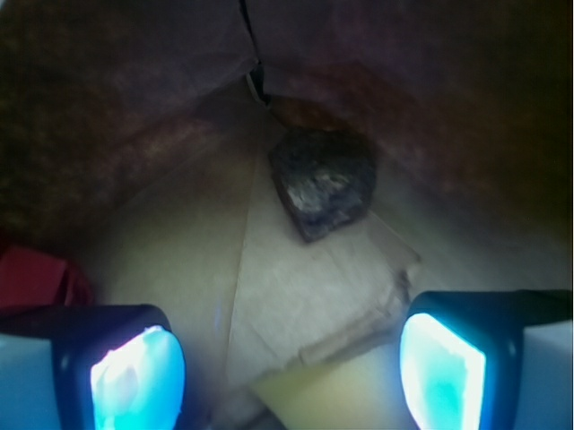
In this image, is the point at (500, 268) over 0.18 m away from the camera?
No
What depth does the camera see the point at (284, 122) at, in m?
0.118 m
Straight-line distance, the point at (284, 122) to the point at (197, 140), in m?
0.036 m
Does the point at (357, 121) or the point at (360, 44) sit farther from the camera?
The point at (357, 121)
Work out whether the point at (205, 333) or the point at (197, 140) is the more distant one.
The point at (197, 140)
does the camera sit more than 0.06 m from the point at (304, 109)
Yes
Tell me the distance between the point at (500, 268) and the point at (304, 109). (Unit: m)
0.087 m
